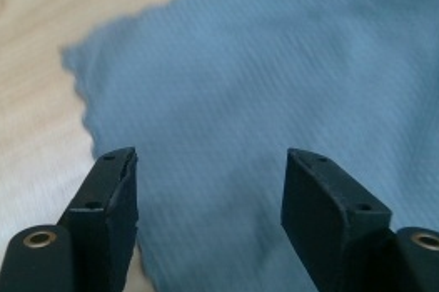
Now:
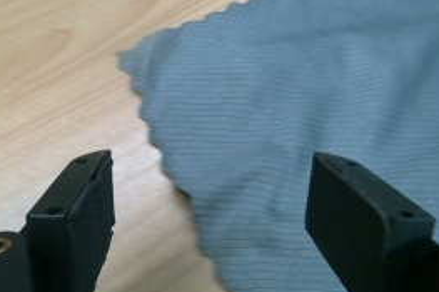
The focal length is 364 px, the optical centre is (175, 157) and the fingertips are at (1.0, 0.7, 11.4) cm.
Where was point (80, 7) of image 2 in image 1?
out of view
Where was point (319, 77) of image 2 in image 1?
[310, 67]
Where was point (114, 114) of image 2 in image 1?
[47, 96]
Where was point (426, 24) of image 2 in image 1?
out of view
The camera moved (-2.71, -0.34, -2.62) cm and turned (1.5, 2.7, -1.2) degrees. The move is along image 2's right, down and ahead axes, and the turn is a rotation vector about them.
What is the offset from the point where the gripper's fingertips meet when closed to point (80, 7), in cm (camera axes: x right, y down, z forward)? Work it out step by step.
In image 1: out of view, so can't triangulate
Estimated depth ≈ 18.4 cm
Right of the camera = (x - centre x) × depth / focal length = (80 - 175) × 18.4 / 364 = -4.8 cm
Down from the camera = (y - centre y) × depth / focal length = (7 - 157) × 18.4 / 364 = -7.6 cm
Offset = (right, down, depth) - fingertips = (-4.8, -7.6, 18.4) - (1.0, 0.7, 11.4) = (-5.8, -8.3, 7.0) cm
Between the fingers? no
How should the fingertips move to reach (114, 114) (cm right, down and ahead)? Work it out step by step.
In image 1: (47, 96)
Lens distortion: small
Without the rotation = (47, 96) rotated by (-1.5, -2.7, 1.2) degrees = (29, 102)
Parallax in x = 29 - 114 = -85 px
Pixels from centre = 29 - 175 = -146 px
Depth = (focal length × move right - pixels from centre × move ahead) / parallax = (364 × (-2.71) - (-146) × (-2.62)) / (-85) = (-986.44 - 382.52) / (-85) = -1368.96 / (-85) = 16.1 cm
Right of the camera = (x - centre x) × depth / focal length = (114 - 175) × 16.1 / 364 = -2.7 cm
Down from the camera = (y - centre y) × depth / focal length = (114 - 157) × 16.1 / 364 = -1.9 cm
Offset = (right, down, depth) - fingertips = (-2.7, -1.9, 16.1) - (1.0, 0.7, 11.4) = (-3.7, -2.6, 4.7) cm
Between the fingers? no
